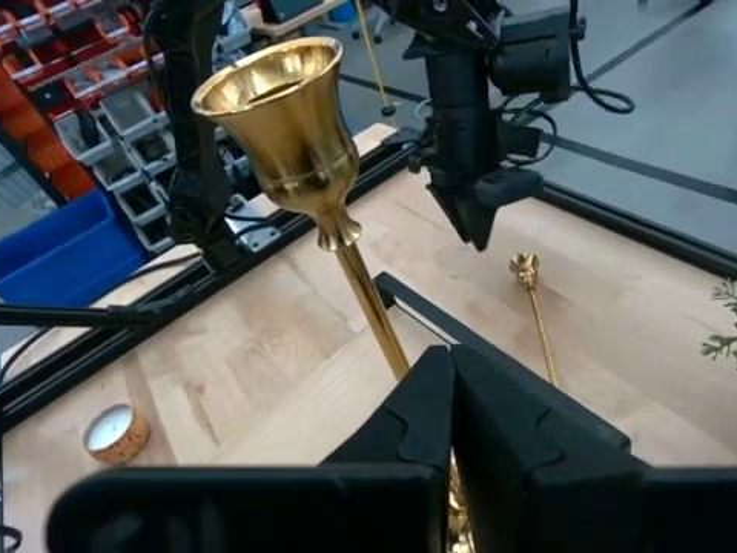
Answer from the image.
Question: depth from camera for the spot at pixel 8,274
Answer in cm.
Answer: 218.0 centimeters.

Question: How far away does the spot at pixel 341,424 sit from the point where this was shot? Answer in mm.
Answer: 321 millimeters.

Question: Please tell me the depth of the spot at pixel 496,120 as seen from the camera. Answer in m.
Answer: 0.494 meters.

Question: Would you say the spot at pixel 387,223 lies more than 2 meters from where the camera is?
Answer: No.

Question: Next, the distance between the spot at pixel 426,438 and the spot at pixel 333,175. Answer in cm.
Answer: 6.6 centimeters.

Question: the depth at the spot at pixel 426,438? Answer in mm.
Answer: 64 millimeters.

